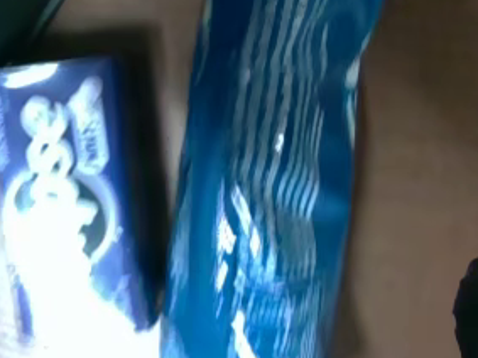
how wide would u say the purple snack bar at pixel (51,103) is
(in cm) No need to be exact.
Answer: About 4 centimetres across.
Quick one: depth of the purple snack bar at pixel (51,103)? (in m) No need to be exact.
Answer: Its depth is about 0.14 metres.
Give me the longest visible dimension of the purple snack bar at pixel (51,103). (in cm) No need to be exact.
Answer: It comes to about 7 centimetres.
